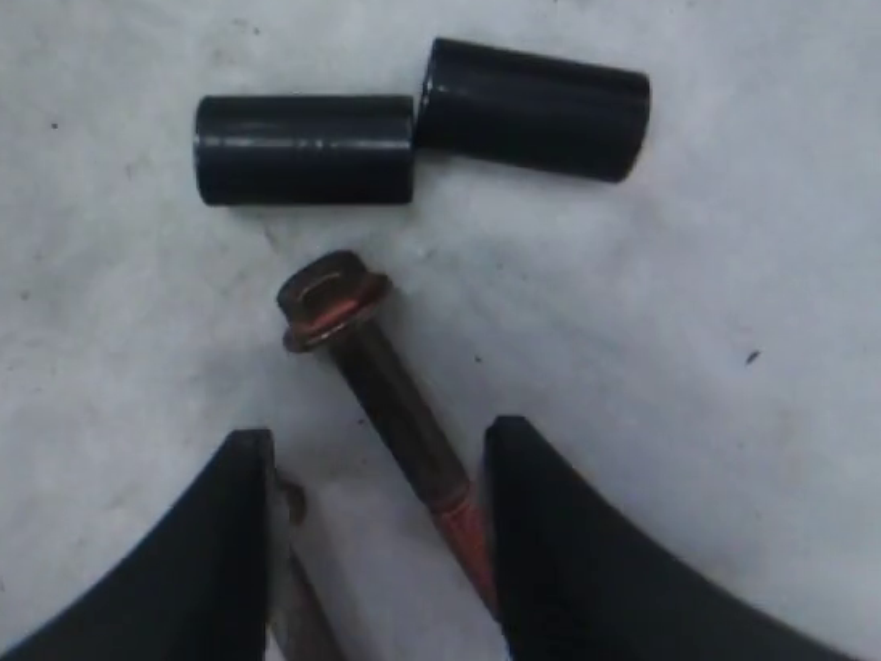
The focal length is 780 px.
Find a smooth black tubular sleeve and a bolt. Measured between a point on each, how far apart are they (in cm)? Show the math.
Smooth black tubular sleeve: pixel (290, 150), depth ≈ 11.1 cm
Bolt: pixel (328, 303), depth ≈ 11.8 cm
Gap in the image plane ≈ 2.3 cm
Depth gap = 11.8 − 11.1 = 0.7 cm
Total distance = √(gap in the image plane² + depth gap²) = √(2.3² + 0.7²) = 2.4 cm
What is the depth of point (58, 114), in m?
0.13
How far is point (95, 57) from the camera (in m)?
0.13
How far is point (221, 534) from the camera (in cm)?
8.6
